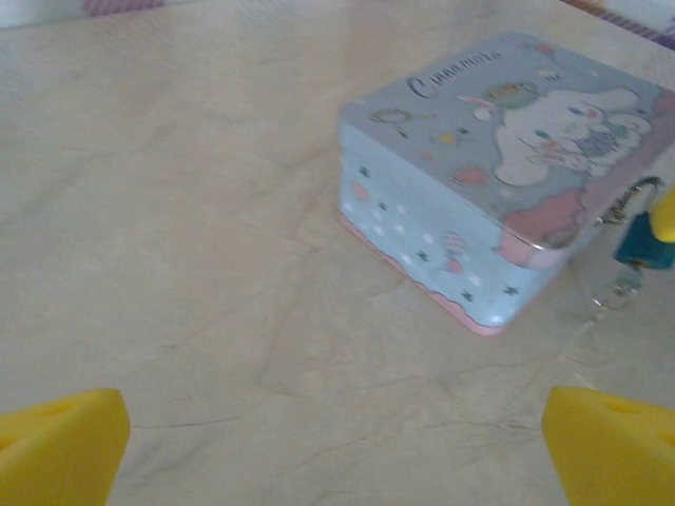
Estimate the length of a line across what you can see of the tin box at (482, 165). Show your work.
Physical span ≈ 18.3 cm
Edge pixels: (381, 253), (602, 63)
Apparent span = √((602 - 381)² + (253 - 63)²) = 291 px
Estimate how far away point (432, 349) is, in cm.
21.2
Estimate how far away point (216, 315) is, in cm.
22.1
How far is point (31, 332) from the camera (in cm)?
21.1
